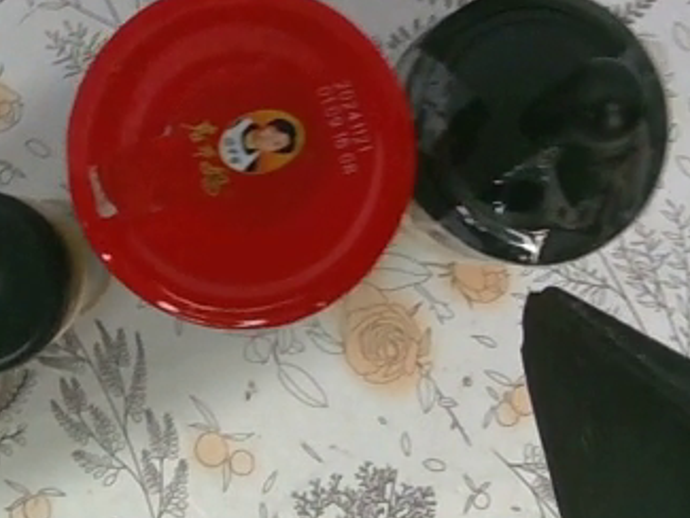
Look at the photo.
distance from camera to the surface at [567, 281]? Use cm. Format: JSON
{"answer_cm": 31.9}
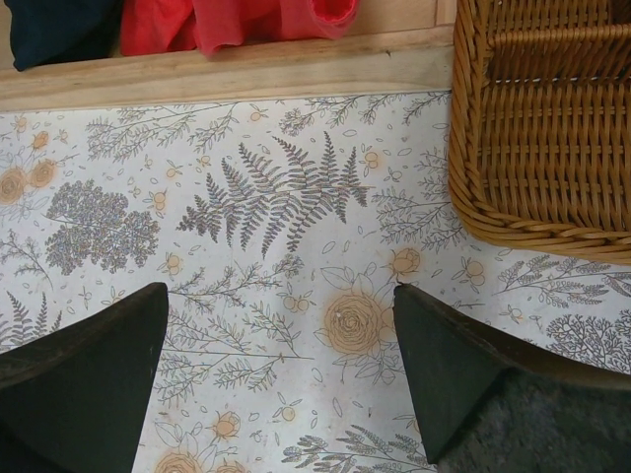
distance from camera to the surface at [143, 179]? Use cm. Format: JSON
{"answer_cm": 36.9}
